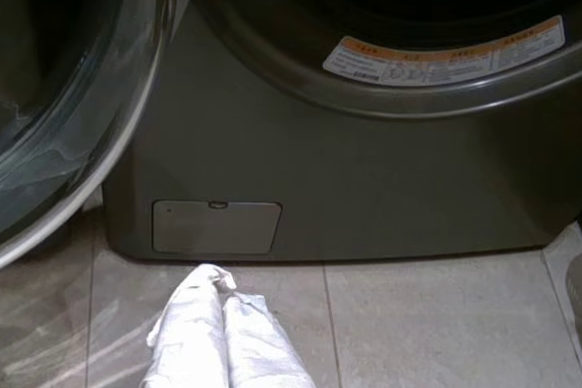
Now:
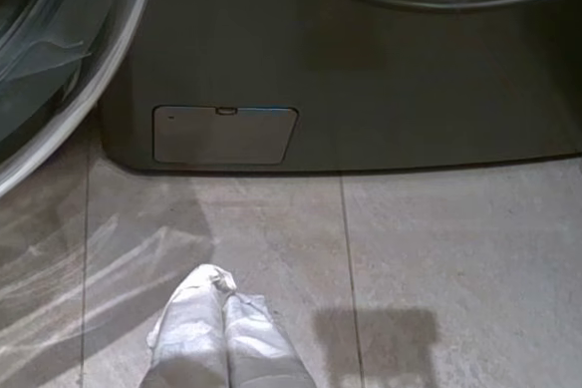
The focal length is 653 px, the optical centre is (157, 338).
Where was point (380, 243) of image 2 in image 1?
[361, 326]
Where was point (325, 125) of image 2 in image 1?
[306, 218]
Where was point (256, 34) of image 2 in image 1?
[242, 138]
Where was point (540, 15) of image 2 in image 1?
[486, 124]
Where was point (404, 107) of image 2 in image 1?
[375, 202]
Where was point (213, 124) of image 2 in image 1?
[206, 217]
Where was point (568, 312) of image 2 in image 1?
out of view
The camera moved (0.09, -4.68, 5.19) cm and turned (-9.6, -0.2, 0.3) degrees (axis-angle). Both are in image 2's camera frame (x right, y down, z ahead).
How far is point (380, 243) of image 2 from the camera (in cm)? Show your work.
Match in image 1: (361, 326)
Lens distortion: small
With the camera's turn undone = (361, 326) rotated by (9.6, 0.2, -0.3) degrees = (367, 214)
Shift in y = 214 - 243 = -29 px
Pixels from centre = 214 - 338 = -124 px
Depth = (focal length · move down - pixels from centre · move ahead) / shift = (653 · (-4.68) - (-124) · 5.19) / (-29) = (-3056.04 - (-643.56)) / (-29) = -2412.48 / (-29) = 83.2 cm
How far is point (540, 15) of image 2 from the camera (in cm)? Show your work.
Match in image 1: (486, 124)
Lens distortion: too large to triangulate
Depth ≈ 60.2 cm
